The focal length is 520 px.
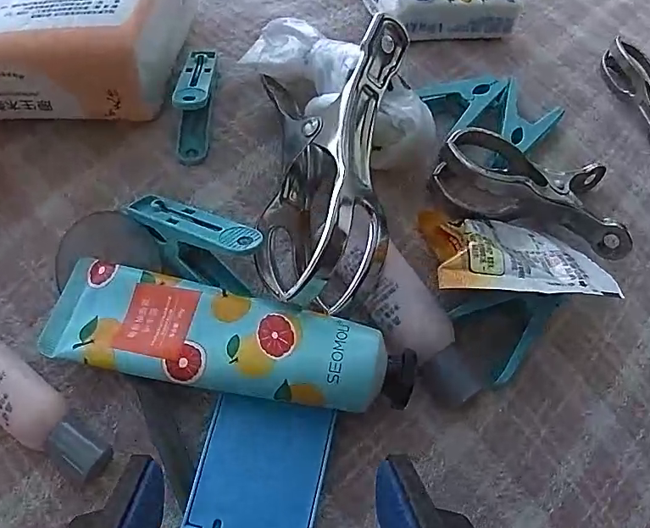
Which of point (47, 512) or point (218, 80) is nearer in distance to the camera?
point (47, 512)

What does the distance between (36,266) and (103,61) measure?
0.254 ft

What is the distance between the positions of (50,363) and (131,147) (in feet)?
0.295

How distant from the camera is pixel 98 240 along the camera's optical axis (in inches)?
6.46

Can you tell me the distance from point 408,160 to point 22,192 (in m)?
0.149

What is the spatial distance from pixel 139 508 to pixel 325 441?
0.067 meters

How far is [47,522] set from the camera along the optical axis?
131 mm

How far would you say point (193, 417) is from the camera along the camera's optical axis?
0.151 m

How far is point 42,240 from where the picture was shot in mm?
172

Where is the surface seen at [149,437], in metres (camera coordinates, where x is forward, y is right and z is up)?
(0.147, -0.054, -0.053)

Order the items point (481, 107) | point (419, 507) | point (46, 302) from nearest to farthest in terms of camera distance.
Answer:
point (419, 507), point (46, 302), point (481, 107)

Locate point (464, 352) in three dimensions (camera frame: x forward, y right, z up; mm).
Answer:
(170, 48, -29)

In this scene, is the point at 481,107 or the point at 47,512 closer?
the point at 47,512

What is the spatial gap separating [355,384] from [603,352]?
4.26 inches

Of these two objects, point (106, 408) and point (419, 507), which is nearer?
point (419, 507)

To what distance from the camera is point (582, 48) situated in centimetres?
26.2

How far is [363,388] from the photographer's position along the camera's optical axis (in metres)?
0.139

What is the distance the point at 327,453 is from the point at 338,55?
141 mm

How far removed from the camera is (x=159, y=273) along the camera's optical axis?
0.163 m

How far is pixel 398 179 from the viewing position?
0.199 metres

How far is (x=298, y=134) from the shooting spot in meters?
0.174

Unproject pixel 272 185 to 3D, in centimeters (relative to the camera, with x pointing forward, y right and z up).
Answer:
(19.2, -1.9, 2.9)

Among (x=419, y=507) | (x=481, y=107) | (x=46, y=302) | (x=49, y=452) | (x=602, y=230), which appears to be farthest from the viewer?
(x=481, y=107)
